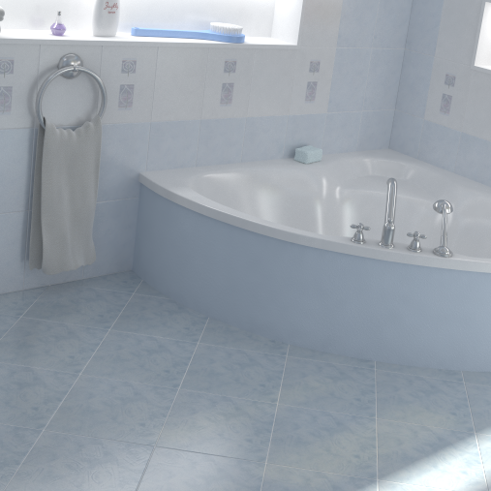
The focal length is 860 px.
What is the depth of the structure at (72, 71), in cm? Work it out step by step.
Edge pixels: (75, 53), (39, 127)
True span ≈ 31.3 cm
Span in the image = √((75 − 39)² + (127 − 53)²) = 82 px
Distance from the camera = focal length × true span ÷ span in the image = 860 × 31.3 ÷ 82 = 328.3 cm
